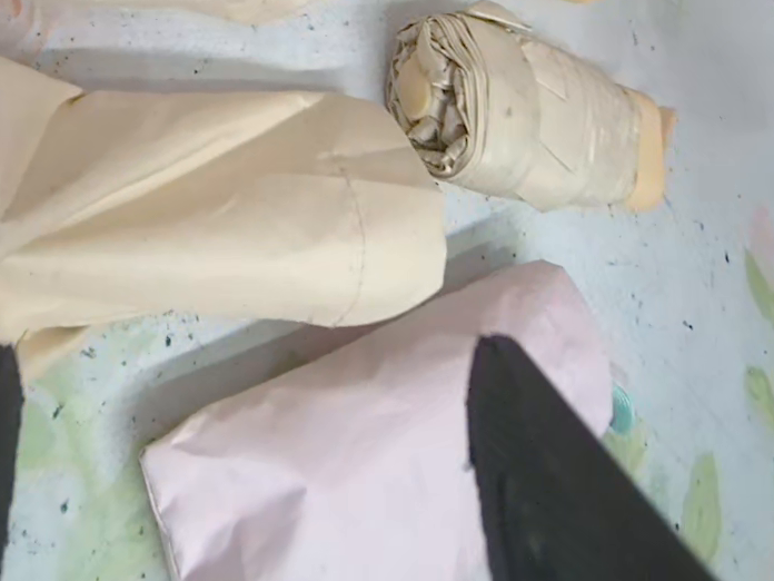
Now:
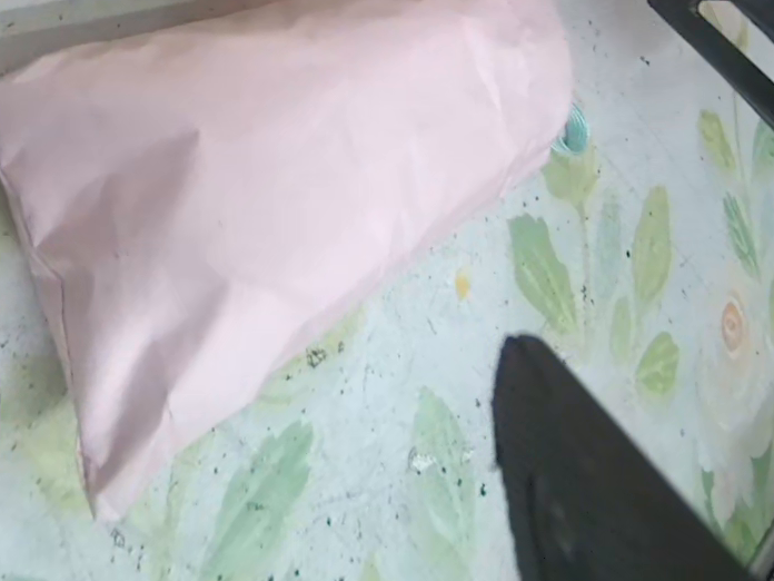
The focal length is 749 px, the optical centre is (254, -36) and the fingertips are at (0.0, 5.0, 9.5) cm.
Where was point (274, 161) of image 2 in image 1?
[364, 506]
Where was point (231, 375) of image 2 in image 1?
out of view
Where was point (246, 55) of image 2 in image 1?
[340, 408]
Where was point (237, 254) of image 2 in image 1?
out of view
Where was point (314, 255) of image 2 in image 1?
out of view
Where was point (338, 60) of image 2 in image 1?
[412, 407]
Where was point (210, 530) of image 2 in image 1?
out of view
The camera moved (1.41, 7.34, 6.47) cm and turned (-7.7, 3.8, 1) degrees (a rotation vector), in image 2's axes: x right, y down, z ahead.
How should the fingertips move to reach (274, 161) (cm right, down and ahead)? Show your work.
Same point in image 1: (364, 506)
Lens distortion: small, but non-square pixels can throw off triangulation
Depth ≈ 16.8 cm
Right of the camera ≈ 0.4 cm
Down from the camera ≈ 4.2 cm
Offset = (right, down, depth) − fingertips = (0.4, 4.2, 16.8) − (0.0, 5.0, 9.5) = (0.4, -0.8, 7.3) cm
Between the fingers? no
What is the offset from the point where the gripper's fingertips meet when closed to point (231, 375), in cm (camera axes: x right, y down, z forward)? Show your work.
Same point in image 1: out of view, so can't triangulate
Depth ≈ 15.5 cm
Right of the camera ≈ -0.5 cm
Down from the camera ≈ 8.0 cm
Offset = (right, down, depth) − fingertips = (-0.5, 8.0, 15.5) − (0.0, 5.0, 9.5) = (-0.5, 3.0, 6.0) cm
Between the fingers? no
